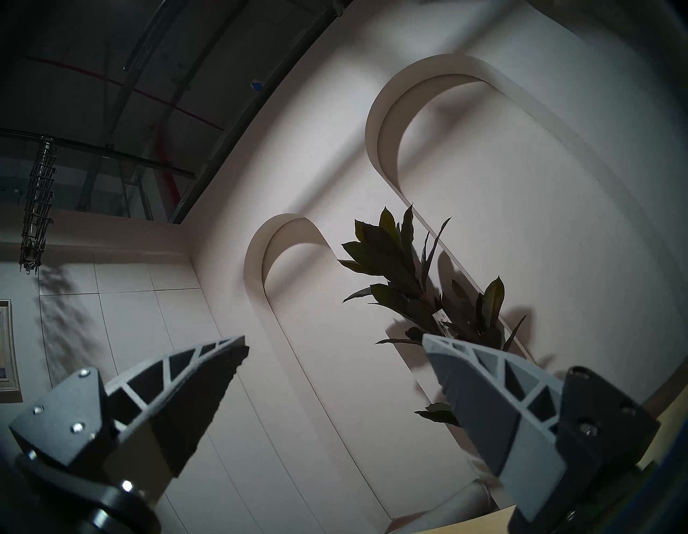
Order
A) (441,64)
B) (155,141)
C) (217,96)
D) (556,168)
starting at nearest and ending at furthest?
(556,168)
(441,64)
(217,96)
(155,141)

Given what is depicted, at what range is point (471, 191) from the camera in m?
1.340

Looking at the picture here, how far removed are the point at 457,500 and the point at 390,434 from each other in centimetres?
55.5

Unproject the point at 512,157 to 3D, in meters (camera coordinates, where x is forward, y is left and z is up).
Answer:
(1.227, -0.895, 0.552)

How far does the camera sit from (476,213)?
4.346ft

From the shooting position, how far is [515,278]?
1222 mm

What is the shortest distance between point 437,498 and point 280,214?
205.6 centimetres

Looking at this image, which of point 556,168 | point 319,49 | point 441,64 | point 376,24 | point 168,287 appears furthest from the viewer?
point 168,287

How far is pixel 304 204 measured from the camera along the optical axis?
1679mm

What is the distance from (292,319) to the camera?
1.942 metres

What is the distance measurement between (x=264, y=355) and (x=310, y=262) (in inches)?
29.01

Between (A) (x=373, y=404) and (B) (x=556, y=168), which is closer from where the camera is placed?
(B) (x=556, y=168)

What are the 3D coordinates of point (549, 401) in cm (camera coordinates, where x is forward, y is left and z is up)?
(6.1, -5.8, -3.7)

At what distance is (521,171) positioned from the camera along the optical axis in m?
1.206

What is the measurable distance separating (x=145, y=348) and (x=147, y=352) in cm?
3.1

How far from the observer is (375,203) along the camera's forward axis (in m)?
1.415

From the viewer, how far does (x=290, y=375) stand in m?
1.746

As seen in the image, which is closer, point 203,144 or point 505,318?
point 505,318

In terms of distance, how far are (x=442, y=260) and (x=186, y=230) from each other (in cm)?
233.7

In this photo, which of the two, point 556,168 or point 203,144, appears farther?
point 203,144

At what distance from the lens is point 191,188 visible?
2270 millimetres

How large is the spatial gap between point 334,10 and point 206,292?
2.410 metres

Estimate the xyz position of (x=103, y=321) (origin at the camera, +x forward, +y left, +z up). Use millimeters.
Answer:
(1440, 1496, -359)
